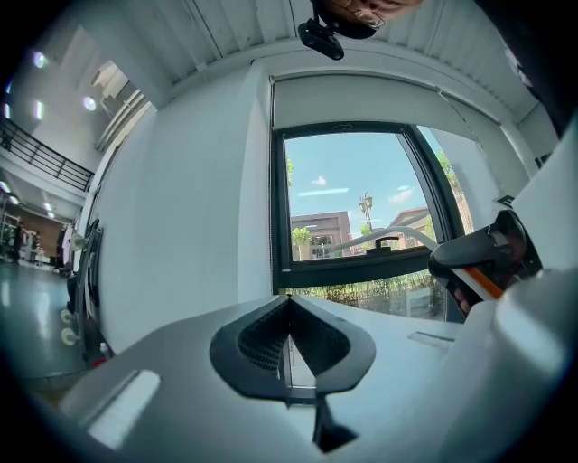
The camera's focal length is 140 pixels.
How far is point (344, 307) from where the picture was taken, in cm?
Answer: Somewhere near 7.6 centimetres.
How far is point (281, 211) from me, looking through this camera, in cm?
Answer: 57.6 centimetres, roughly.
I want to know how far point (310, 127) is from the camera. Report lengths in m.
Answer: Point (310, 127) sits about 0.651 metres away.
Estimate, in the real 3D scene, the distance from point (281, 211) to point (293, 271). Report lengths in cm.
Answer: ~25.5 centimetres
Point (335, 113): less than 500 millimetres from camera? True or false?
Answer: false
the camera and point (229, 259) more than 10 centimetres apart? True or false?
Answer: true
